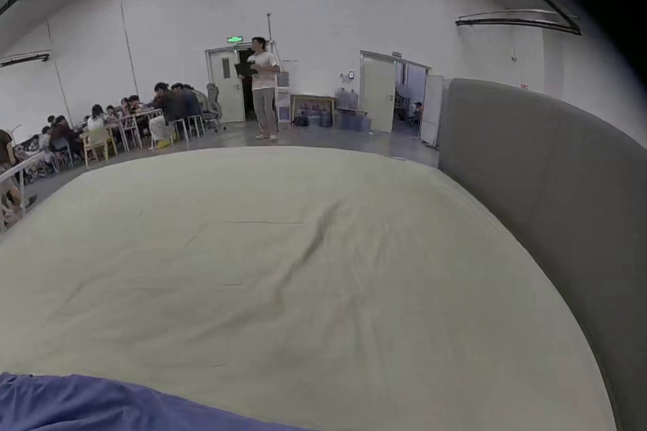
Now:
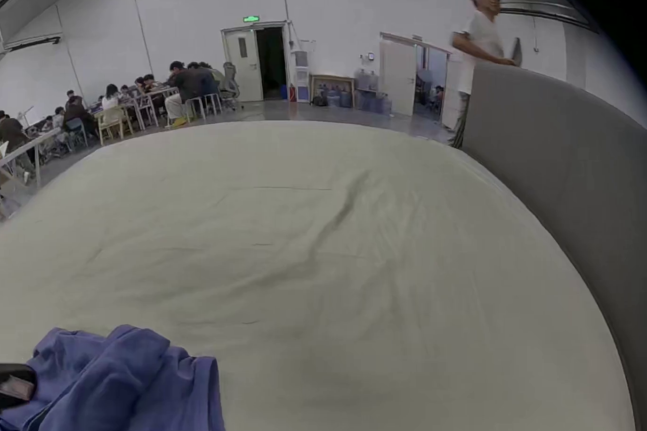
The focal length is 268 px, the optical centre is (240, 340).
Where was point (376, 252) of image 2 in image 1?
[343, 289]
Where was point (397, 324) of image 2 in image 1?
[359, 362]
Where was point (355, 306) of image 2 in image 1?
[318, 345]
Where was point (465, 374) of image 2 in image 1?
[427, 407]
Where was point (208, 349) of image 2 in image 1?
[179, 391]
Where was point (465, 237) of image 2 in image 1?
[434, 265]
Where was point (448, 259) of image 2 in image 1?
[416, 290]
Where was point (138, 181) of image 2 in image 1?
[118, 213]
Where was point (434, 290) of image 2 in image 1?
[399, 324]
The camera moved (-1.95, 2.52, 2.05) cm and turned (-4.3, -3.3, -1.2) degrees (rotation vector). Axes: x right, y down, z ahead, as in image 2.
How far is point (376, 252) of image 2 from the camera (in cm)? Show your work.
Match in image 1: (343, 289)
Lens distortion: too large to triangulate
Estimated depth ≈ 34.1 cm
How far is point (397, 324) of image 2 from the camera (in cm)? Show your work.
Match in image 1: (359, 362)
Lens distortion: too large to triangulate
Estimated depth ≈ 26.9 cm
